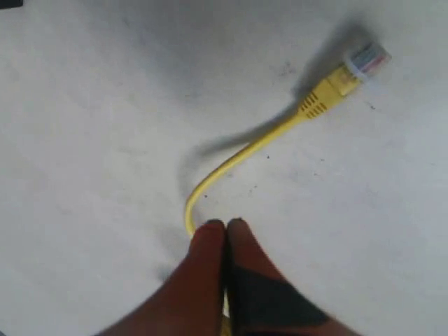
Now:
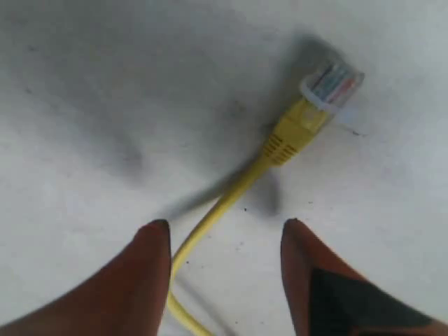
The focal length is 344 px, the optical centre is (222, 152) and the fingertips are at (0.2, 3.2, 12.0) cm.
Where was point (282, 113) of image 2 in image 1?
[323, 77]
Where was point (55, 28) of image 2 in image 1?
out of view
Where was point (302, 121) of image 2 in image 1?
[337, 84]
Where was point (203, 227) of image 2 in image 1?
[226, 166]
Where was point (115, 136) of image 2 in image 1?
[184, 76]
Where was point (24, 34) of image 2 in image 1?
out of view
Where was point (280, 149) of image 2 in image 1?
[314, 105]
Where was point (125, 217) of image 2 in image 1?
[167, 146]
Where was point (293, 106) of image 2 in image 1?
[333, 71]
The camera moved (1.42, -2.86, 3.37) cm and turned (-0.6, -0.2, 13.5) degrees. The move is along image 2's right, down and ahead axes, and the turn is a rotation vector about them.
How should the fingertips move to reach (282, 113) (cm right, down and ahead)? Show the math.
Match in image 1: (323, 77)
Lens distortion: small
Corrected for the turn = (323, 77) rotated by (0.6, 0.2, -13.5) degrees = (304, 51)
Shift in y = 51 - 113 = -62 px
Pixels from centre = 51 - 152 = -101 px
Depth = (focal length * move down - pixels from centre * move ahead) / shift = (344 * (-2.86) - (-101) * 3.37) / (-62) = (-983.84 - (-340.37)) / (-62) = -643.47 / (-62) = 10.4 cm
Right of the camera = (x - centre x) * depth / focal length = (282 - 222) * 10.4 / 344 = 1.8 cm
Down from the camera = (y - centre y) * depth / focal length = (113 - 152) * 10.4 / 344 = -1.2 cm
From the fingertips = (right, down, depth) - fingertips = (1.8, -1.2, 10.4) - (0.2, 3.2, 12.0) = (1.6, -4.4, -1.6) cm
Between the fingers? no
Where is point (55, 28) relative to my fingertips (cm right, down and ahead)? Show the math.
Match in image 1: out of view, so can't triangulate
Estimated depth: about 11.8 cm
Right of the camera = (x - centre x) * depth / focal length = (55 - 222) * 11.8 / 344 = -5.7 cm
Down from the camera = (y - centre y) * depth / focal length = (28 - 152) * 11.8 / 344 = -4.3 cm
From the fingertips = (right, down, depth) - fingertips = (-5.7, -4.3, 11.8) - (0.2, 3.2, 12.0) = (-5.9, -7.5, -0.2) cm
Between the fingers? no
